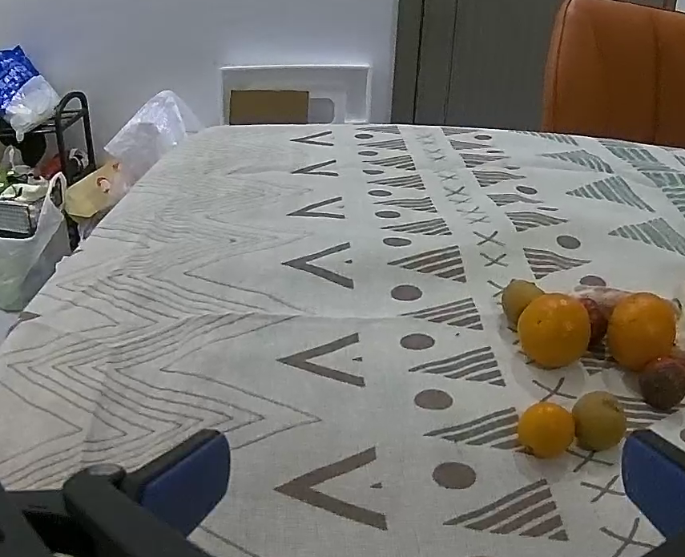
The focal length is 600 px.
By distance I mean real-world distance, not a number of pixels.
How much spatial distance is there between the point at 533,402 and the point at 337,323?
11.8 centimetres

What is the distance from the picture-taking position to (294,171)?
524 mm

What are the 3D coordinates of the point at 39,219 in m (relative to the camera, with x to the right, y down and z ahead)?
(-0.874, -0.170, 1.547)

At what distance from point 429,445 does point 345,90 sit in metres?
1.66

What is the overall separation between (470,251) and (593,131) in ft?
1.77

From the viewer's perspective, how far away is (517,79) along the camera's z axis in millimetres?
1755

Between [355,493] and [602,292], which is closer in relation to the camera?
[355,493]

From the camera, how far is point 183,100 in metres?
1.82

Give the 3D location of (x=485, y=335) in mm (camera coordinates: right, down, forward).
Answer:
(80, 32, 329)

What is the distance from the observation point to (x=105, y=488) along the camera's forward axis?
0.285ft

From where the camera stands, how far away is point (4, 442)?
0.25 m

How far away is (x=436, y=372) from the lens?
0.30 meters

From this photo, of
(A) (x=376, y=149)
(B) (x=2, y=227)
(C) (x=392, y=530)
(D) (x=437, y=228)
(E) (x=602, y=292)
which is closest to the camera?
(C) (x=392, y=530)

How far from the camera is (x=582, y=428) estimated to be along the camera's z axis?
0.25 m

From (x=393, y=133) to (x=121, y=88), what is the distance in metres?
1.50

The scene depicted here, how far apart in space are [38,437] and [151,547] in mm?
223

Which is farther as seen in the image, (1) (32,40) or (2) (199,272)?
(1) (32,40)

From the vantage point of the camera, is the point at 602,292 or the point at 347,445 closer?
the point at 347,445

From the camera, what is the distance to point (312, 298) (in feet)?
1.16

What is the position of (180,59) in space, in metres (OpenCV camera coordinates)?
(-0.527, -0.684, 1.753)

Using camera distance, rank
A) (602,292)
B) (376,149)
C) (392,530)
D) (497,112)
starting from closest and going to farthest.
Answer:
(392,530) → (602,292) → (376,149) → (497,112)

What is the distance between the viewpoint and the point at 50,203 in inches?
61.42

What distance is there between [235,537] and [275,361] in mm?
109
